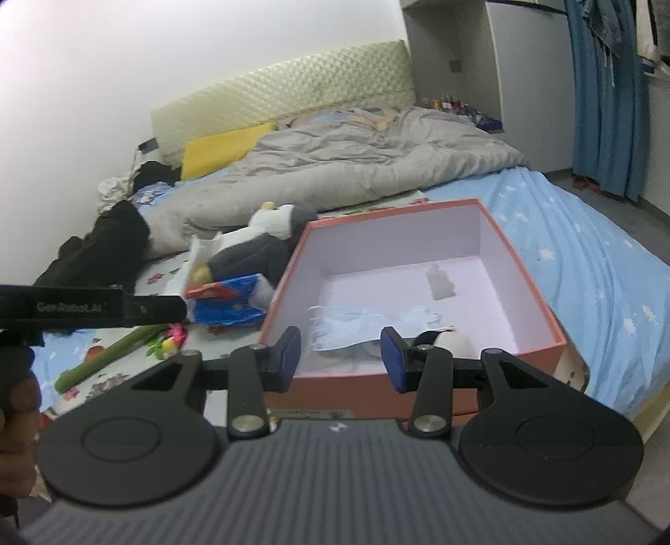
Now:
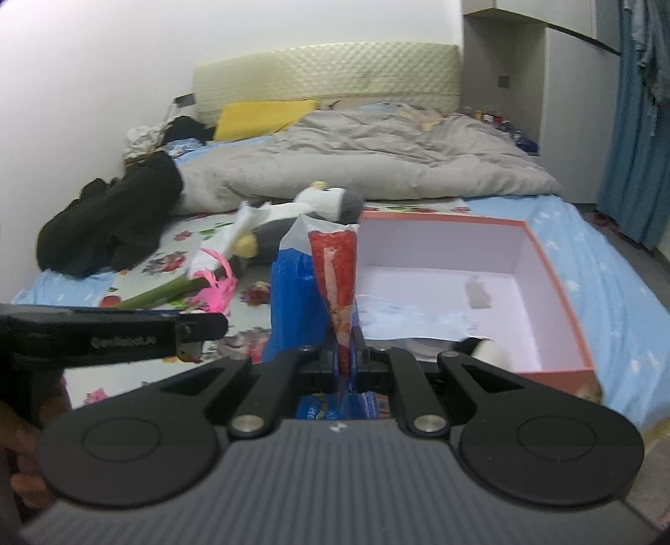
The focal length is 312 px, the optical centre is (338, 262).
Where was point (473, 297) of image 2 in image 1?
[435, 287]
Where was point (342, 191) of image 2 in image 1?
[291, 207]
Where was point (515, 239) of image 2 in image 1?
[472, 218]
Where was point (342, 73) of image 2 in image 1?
[294, 91]
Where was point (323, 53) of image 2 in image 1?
[271, 75]
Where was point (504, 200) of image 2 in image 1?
[466, 182]
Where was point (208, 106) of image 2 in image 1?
[171, 147]
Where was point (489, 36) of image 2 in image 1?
[432, 24]
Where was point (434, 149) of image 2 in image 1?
[388, 146]
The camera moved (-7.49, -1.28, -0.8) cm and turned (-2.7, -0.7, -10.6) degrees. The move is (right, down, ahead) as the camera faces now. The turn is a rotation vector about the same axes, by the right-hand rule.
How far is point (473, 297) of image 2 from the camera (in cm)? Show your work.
In image 1: (435, 287)
Lens distortion: too large to triangulate
Depth ≈ 50.5 cm
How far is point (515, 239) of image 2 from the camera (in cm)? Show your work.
In image 1: (472, 218)
Lens distortion: too large to triangulate
Depth ≈ 50.4 cm
